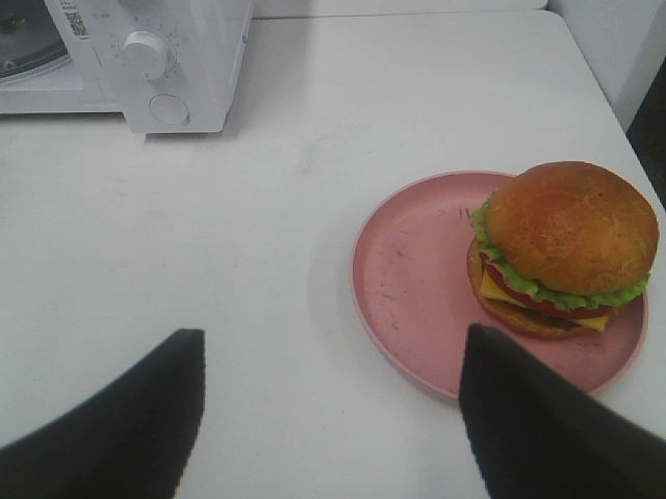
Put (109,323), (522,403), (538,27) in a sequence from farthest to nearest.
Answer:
(538,27)
(109,323)
(522,403)

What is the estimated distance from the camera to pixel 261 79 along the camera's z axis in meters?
0.594

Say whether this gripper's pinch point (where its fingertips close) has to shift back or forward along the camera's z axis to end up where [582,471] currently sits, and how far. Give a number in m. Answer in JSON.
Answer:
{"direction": "back", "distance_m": 0.050}

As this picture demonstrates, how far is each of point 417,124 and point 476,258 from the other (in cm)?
20.4

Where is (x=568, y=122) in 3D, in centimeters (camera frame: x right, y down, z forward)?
(24.1, -10.9, 53.5)

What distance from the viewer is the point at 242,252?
0.438 metres

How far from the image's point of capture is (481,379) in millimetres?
109

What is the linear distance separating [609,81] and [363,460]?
473mm

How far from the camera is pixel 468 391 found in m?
0.117

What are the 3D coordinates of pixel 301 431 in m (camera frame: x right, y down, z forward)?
(-0.021, 0.132, 0.340)

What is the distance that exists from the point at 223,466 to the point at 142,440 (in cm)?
27.3

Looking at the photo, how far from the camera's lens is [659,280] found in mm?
405

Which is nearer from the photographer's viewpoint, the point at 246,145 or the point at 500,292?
the point at 500,292

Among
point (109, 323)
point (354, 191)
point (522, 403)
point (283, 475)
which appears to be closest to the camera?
point (522, 403)

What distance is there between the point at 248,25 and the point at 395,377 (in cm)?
45.9

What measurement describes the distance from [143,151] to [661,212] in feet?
1.572

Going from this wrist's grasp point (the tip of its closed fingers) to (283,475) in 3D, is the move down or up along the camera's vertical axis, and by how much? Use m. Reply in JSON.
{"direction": "down", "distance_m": 0.121}

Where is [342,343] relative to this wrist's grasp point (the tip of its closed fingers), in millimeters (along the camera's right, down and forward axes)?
(7, 53, 260)

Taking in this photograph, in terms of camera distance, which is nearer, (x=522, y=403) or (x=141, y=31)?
(x=522, y=403)

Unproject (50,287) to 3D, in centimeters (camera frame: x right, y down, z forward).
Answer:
(-22.7, 4.7, 42.3)

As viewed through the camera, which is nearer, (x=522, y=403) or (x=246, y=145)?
(x=522, y=403)

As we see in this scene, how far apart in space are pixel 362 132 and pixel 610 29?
28.7 centimetres

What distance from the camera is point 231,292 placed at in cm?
41.2

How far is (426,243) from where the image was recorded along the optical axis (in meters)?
0.429

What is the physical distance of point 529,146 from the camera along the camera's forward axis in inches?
20.18

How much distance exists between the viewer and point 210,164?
0.506m

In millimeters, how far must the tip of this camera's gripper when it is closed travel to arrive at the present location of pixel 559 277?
237
